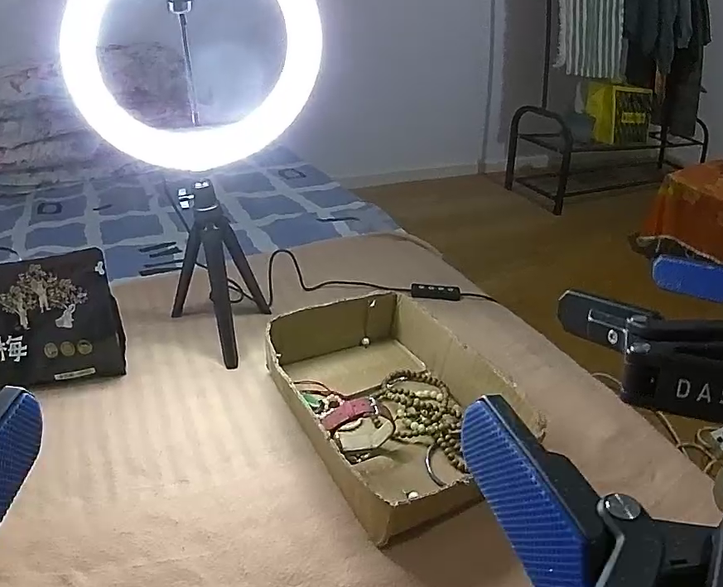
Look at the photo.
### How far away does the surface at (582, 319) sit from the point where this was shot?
approximately 201 mm

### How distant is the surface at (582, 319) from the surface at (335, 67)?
approximately 1819 mm

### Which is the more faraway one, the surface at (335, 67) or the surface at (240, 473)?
the surface at (335, 67)

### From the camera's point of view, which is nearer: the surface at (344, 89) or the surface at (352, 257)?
the surface at (352, 257)

